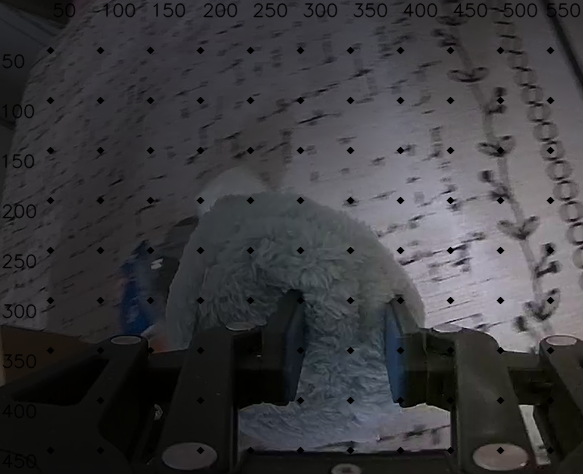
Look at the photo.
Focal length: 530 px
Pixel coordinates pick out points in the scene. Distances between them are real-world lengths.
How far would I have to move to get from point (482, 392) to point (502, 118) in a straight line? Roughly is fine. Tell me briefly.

The distance is about 205 mm.

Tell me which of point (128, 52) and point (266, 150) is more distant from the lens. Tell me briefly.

Point (128, 52) sits farther back.

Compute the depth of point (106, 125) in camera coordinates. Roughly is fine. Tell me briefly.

538 mm from the camera.

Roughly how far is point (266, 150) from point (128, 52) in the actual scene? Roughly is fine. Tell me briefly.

310 mm or so.

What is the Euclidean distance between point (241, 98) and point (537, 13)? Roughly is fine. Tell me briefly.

About 211 mm.

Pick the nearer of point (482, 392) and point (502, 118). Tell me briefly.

Point (482, 392), I think.

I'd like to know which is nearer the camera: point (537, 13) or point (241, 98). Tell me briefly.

Point (537, 13) is in front.

